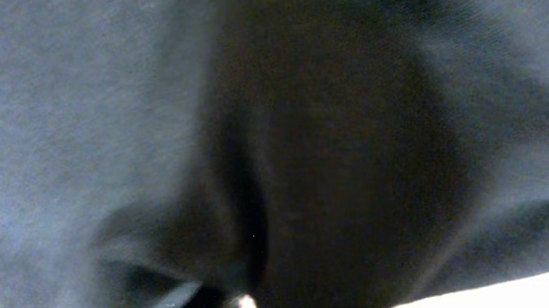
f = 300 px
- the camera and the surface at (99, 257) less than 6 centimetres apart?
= nope
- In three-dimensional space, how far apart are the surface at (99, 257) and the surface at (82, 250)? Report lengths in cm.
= 0.9
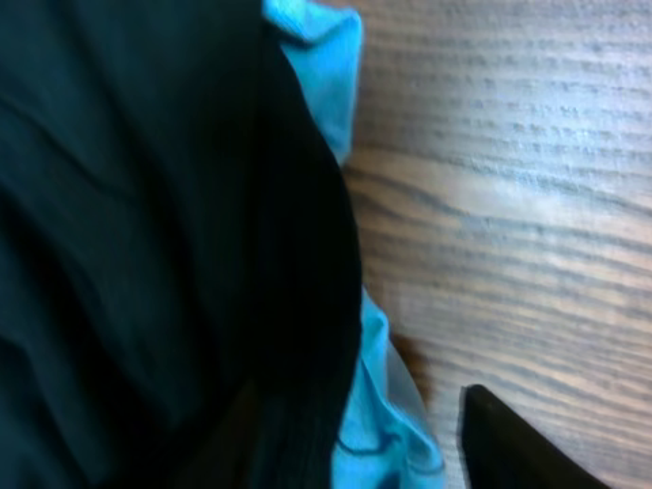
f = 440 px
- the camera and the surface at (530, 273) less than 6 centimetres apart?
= nope
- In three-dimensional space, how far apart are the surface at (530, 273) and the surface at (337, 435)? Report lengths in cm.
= 7.0
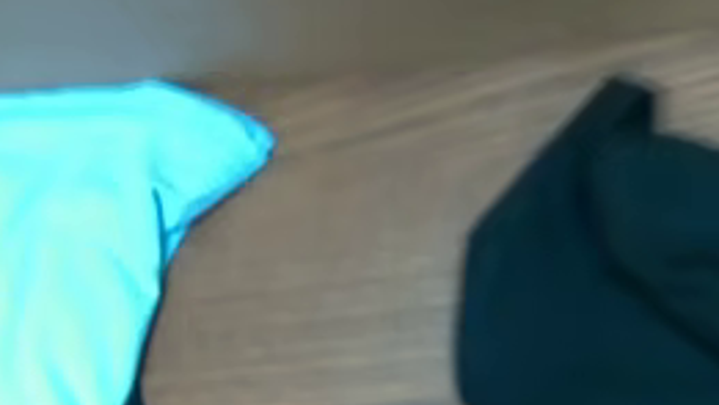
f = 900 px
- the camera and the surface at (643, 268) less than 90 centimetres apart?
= yep
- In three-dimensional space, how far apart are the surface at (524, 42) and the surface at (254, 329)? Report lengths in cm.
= 18.2
